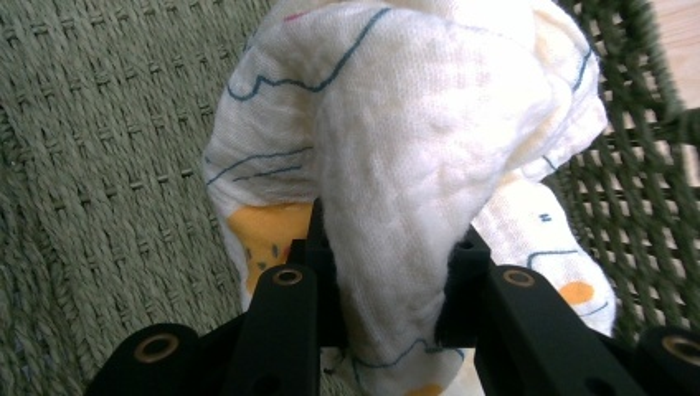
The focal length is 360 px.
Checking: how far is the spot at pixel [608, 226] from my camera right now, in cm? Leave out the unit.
18.2

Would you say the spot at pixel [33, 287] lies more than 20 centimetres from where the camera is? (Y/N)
N

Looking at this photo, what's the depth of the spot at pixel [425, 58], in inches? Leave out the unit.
2.8

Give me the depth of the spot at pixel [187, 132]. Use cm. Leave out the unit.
15.8

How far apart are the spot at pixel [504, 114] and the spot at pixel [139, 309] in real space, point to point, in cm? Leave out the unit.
15.7

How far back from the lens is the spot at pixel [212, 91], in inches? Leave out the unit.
6.3

